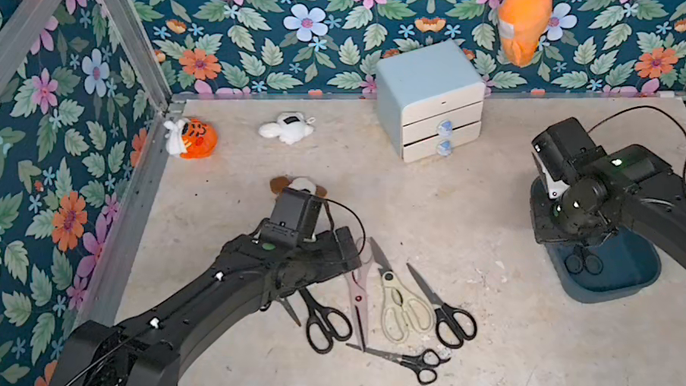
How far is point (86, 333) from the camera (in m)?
0.455
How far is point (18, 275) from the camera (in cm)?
83.1
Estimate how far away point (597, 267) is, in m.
0.965
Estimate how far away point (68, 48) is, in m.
0.952
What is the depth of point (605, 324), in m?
0.906
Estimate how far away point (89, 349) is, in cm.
44.6
